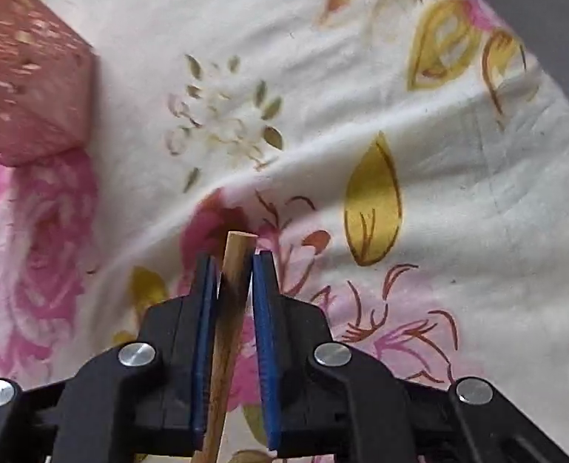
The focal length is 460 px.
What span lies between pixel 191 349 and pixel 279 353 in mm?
17

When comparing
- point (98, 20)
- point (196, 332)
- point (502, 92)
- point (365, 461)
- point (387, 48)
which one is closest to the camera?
point (365, 461)

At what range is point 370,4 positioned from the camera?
0.198 meters

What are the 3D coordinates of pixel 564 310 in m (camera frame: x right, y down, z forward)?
(0.104, 0.033, 0.145)

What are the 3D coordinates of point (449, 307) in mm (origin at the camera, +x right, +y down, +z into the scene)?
(61, 30, 160)

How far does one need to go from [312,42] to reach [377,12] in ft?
0.115

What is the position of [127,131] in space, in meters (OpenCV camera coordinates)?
(-0.082, -0.051, 0.225)

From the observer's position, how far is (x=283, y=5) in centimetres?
21.4

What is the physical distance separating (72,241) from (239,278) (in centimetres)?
13.5

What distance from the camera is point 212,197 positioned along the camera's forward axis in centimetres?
18.7

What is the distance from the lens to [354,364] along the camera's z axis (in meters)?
0.082

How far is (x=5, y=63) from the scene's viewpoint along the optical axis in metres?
0.171

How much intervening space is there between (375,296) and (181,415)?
0.111 meters

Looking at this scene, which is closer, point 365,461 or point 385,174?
point 365,461

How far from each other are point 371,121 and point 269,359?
0.406 ft

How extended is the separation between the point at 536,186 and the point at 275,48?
0.446 feet

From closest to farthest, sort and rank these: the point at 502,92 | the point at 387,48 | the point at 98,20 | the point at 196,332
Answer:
1. the point at 196,332
2. the point at 502,92
3. the point at 387,48
4. the point at 98,20

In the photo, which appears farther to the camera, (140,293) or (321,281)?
(140,293)

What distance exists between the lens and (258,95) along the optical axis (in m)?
0.205

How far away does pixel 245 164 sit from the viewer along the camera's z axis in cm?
19.9

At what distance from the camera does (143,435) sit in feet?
0.224

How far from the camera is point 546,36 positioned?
0.475m
